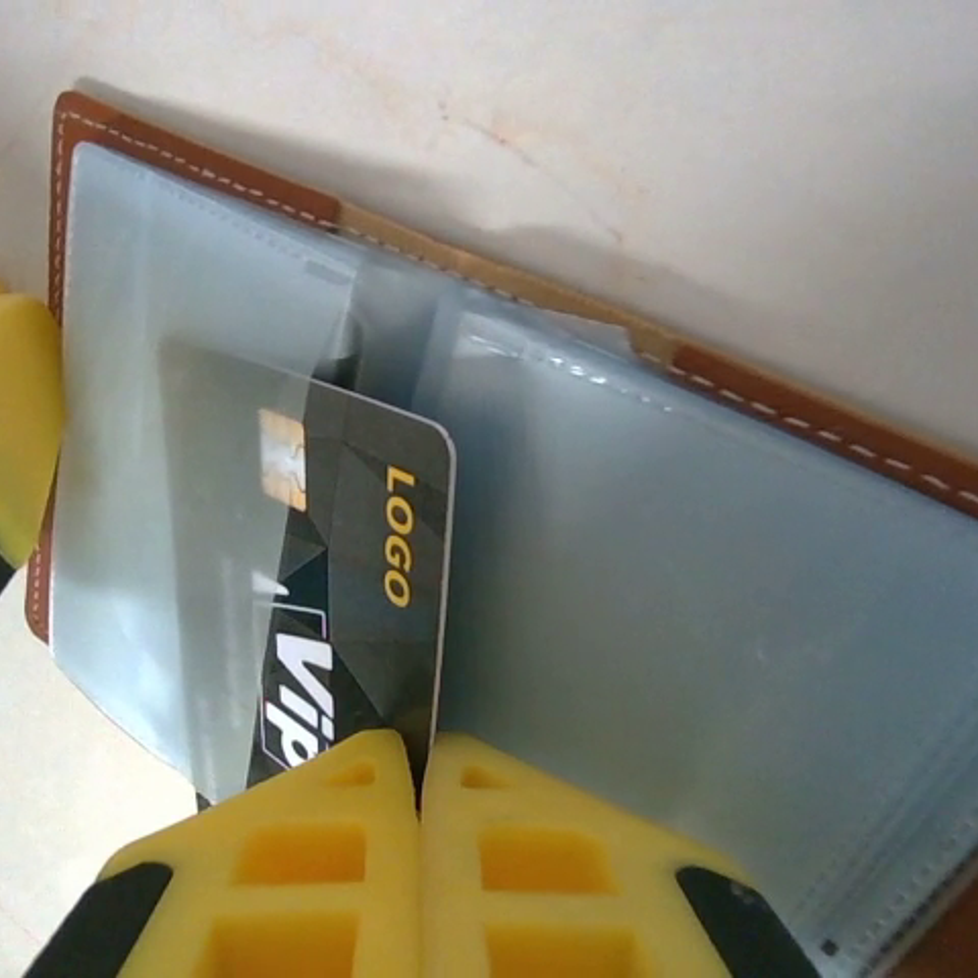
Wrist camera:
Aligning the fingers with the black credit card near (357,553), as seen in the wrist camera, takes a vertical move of 2 cm up.
